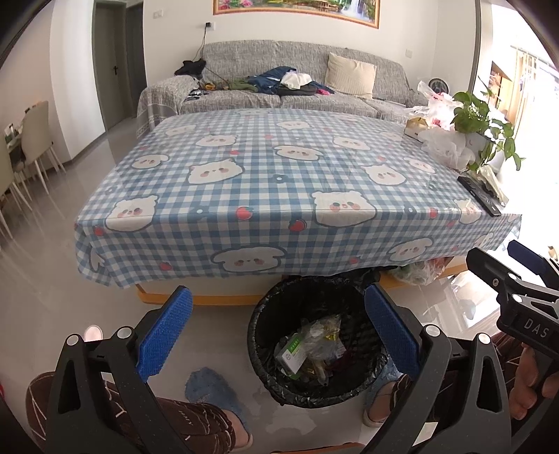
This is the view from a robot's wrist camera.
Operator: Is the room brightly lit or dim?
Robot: Brightly lit
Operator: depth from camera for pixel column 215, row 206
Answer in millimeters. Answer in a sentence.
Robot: That's 302 millimetres.
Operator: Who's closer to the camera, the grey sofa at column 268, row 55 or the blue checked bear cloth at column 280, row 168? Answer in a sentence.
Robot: It's the blue checked bear cloth.
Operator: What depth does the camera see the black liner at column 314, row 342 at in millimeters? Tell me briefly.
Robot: Depth: 463 millimetres.
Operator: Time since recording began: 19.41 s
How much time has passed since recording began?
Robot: 19.41 s
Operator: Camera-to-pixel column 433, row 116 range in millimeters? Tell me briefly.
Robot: Estimated at 587 millimetres.
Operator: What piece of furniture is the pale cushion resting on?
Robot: Sofa
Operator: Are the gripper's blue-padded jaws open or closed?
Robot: They are open
